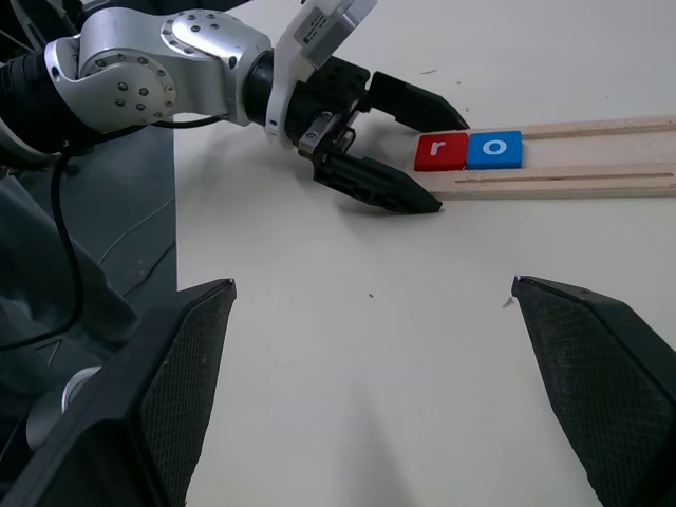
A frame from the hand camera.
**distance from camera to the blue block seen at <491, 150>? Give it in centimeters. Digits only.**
25.5

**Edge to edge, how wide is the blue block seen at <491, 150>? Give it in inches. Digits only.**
1.2

